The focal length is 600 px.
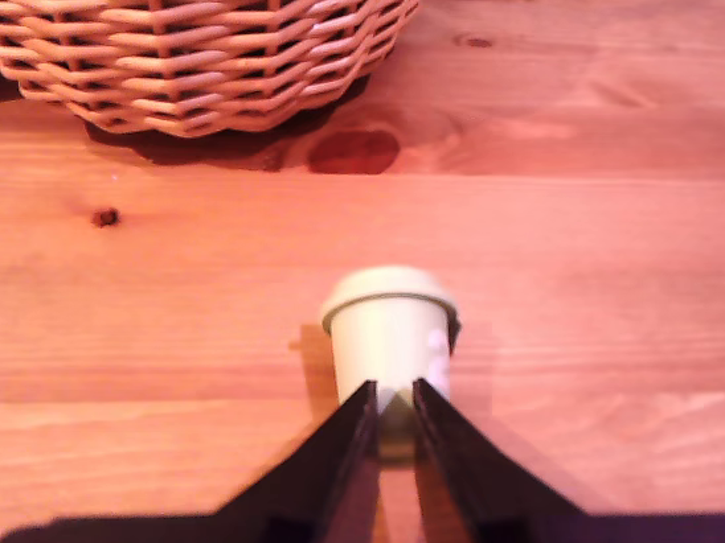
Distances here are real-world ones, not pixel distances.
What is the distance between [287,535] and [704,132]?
0.826ft

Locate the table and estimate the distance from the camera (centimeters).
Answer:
(603, 250), 20.4 centimeters

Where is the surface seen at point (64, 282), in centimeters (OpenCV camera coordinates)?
(-9.1, 0.3, 18.5)

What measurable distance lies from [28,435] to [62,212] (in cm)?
8.1

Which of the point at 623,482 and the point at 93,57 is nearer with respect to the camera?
the point at 623,482

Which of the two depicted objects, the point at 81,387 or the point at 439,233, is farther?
the point at 439,233

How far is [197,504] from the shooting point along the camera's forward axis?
0.145 m

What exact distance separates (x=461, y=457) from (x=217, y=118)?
15.0cm

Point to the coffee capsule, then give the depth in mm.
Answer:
[392, 333], 136 mm

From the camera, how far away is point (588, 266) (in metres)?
0.199

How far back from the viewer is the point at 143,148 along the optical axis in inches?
8.93

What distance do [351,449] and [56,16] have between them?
0.496 feet

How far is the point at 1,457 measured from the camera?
0.150m

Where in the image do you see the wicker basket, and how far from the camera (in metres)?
(192, 29), 0.175 metres

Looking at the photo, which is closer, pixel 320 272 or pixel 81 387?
pixel 81 387

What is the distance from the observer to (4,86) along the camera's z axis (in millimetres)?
247

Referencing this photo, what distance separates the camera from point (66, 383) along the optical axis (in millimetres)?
164

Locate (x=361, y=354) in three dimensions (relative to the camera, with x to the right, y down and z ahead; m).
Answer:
(0.000, 0.019, 0.136)

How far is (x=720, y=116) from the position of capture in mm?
256

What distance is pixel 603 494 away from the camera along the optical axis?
15.1cm
